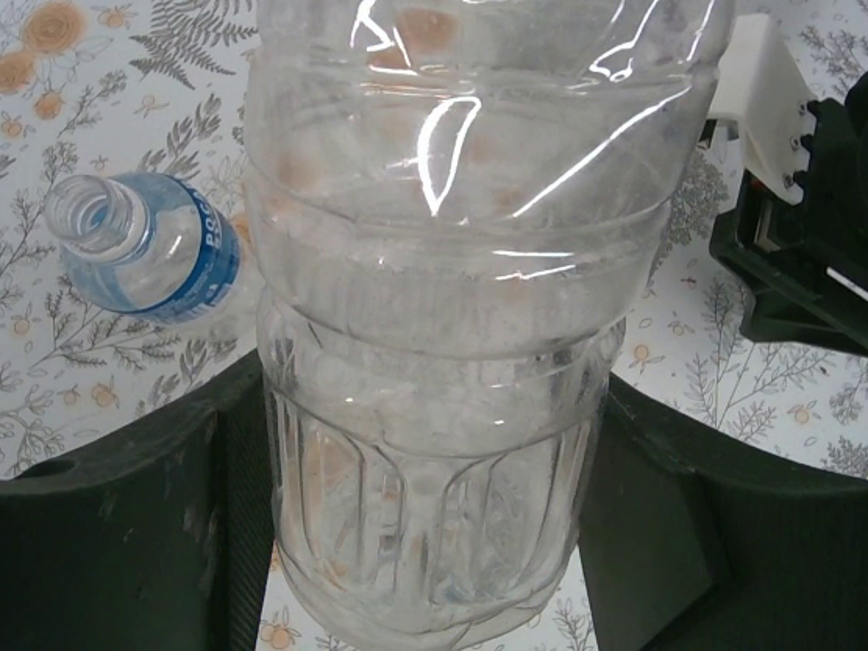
The blue-labelled bottle is roughly 6.0 cm across.
The depth at the blue-labelled bottle is 24.3 cm.
